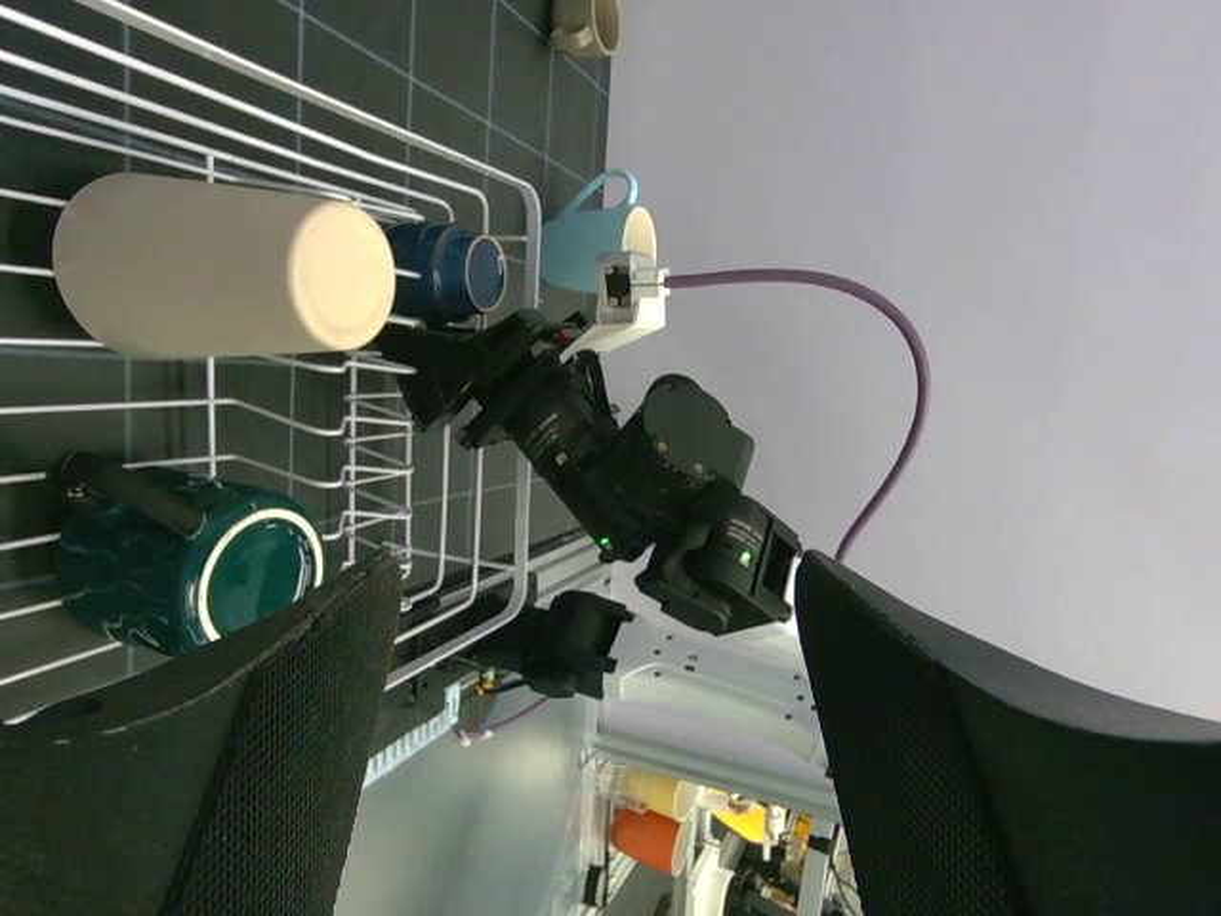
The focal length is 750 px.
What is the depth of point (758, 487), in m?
0.893
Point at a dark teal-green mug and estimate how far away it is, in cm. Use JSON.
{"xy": [172, 558], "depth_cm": 31.1}
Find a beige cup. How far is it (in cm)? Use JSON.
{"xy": [176, 268], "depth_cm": 30.4}
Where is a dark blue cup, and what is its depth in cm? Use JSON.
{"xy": [460, 262], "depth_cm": 47.4}
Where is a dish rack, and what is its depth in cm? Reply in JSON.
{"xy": [79, 96], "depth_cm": 34.6}
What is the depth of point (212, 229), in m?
0.300
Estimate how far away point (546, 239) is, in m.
0.737
